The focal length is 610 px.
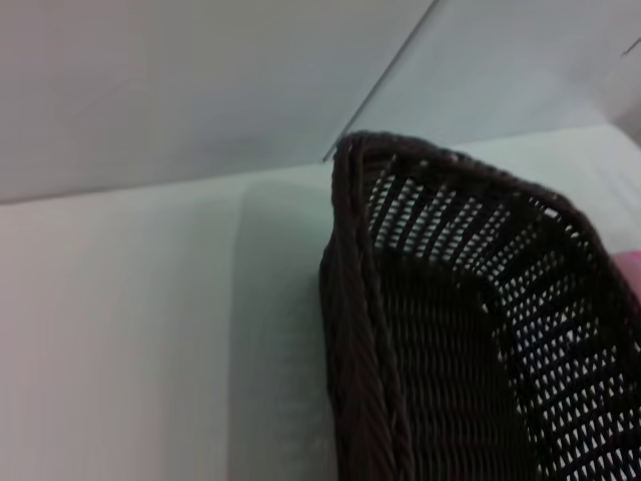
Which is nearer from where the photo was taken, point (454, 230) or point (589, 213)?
point (454, 230)

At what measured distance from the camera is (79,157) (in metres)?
0.324

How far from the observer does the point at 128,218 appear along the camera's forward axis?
14.07 inches

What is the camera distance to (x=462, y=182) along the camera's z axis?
387mm

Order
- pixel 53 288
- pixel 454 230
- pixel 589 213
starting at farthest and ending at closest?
pixel 589 213 → pixel 454 230 → pixel 53 288

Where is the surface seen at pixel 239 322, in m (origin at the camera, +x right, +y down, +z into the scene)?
(-0.042, 0.045, 0.350)

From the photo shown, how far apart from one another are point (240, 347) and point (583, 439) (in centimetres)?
22.0

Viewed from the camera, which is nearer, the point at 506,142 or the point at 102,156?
the point at 102,156

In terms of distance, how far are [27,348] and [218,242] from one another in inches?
5.15

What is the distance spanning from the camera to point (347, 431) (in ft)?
0.995

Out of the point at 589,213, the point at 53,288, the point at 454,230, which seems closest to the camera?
the point at 53,288

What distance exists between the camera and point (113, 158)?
34.0cm

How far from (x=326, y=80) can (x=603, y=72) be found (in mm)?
436

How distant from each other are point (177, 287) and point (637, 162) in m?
0.731

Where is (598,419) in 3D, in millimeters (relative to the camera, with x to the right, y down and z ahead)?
(174, 108, 377)

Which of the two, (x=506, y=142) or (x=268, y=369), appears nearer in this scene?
(x=268, y=369)

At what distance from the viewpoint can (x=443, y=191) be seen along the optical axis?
0.393 meters

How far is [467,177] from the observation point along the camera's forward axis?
38.4cm

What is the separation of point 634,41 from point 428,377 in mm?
485

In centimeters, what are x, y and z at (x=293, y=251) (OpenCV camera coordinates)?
(-1.3, 0.5, 40.8)

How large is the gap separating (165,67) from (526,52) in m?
0.347

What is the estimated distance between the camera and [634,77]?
76.3cm

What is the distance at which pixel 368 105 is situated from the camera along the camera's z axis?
0.447 metres
